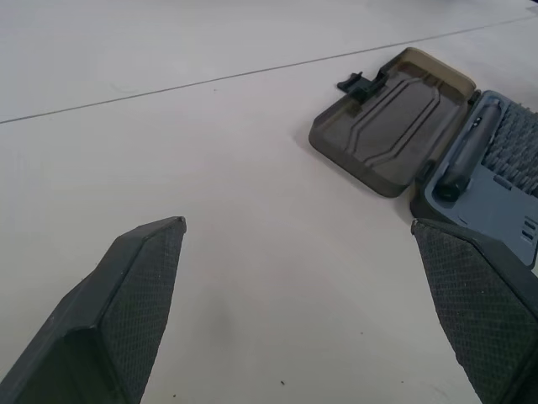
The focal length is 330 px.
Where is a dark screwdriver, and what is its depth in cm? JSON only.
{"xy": [452, 184], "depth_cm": 21.5}
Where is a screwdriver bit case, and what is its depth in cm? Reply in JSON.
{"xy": [397, 132], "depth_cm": 26.4}
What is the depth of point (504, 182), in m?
0.245
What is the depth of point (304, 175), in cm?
22.0
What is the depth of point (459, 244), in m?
0.079
